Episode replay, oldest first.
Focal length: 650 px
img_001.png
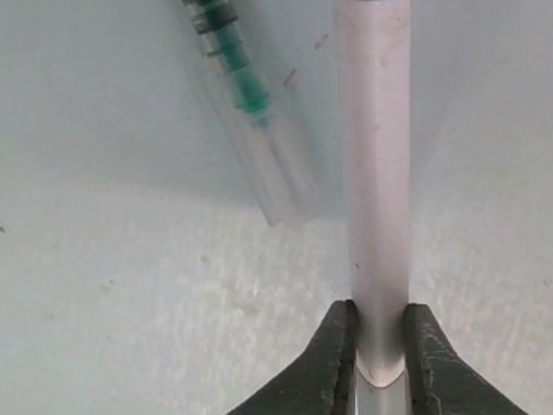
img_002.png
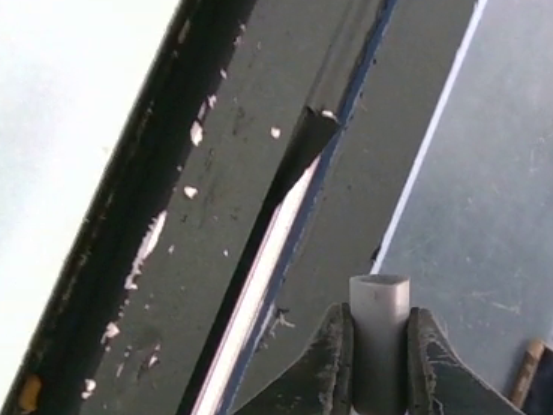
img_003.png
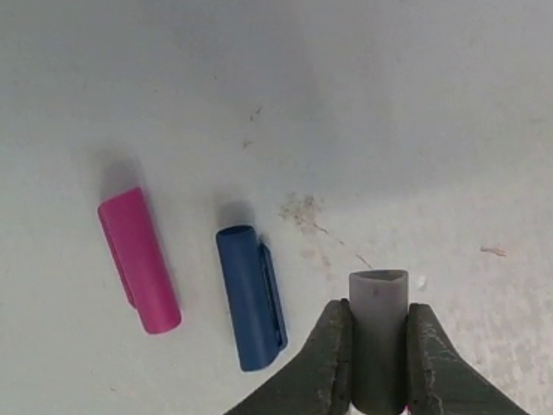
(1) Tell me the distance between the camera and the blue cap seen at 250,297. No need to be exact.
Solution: about 18 cm
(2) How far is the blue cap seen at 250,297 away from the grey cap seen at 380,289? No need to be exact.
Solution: about 6 cm
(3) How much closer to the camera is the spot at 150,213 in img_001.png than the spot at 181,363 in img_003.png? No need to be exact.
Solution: 3 cm
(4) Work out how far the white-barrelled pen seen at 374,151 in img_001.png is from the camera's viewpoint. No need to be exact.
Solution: about 12 cm
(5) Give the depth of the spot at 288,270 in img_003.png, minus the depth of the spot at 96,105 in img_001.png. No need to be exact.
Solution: 3 cm
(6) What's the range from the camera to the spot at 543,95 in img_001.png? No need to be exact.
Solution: about 16 cm
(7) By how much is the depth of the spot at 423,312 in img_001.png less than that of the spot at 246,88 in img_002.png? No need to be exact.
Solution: 8 cm
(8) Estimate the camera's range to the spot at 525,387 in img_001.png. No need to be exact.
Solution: about 19 cm
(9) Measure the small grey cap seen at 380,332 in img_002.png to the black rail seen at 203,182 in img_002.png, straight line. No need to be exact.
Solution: about 10 cm
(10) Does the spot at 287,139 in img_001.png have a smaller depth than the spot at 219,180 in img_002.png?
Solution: yes
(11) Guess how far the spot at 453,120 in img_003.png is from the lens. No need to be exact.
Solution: about 17 cm
